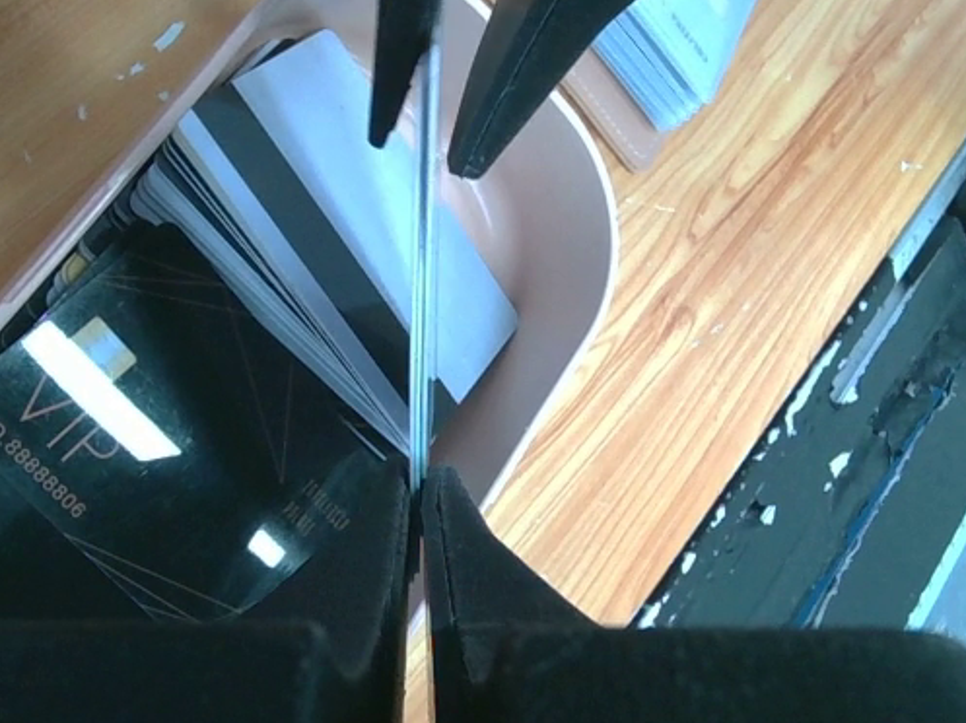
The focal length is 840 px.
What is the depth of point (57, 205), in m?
0.175
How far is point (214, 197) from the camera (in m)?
0.165
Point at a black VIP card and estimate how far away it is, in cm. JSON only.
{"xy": [152, 418], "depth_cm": 15.7}
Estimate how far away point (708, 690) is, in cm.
3.2
